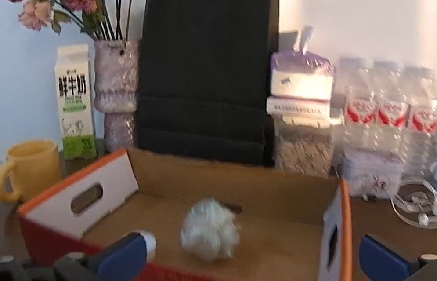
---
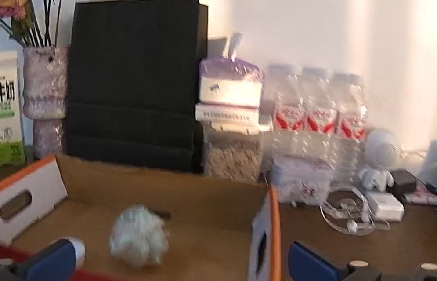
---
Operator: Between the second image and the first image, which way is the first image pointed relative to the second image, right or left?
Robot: left
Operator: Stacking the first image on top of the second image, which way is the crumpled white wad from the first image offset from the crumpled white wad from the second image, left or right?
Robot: right
